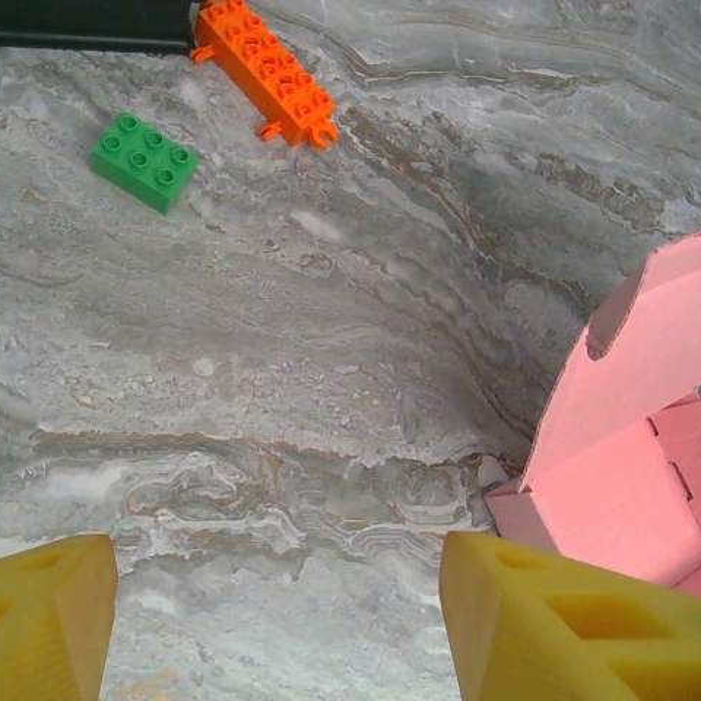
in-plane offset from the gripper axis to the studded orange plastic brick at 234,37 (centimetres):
left: 2.6, up: 9.5
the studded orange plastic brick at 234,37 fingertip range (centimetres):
33.7
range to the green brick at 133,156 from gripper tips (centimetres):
26.2
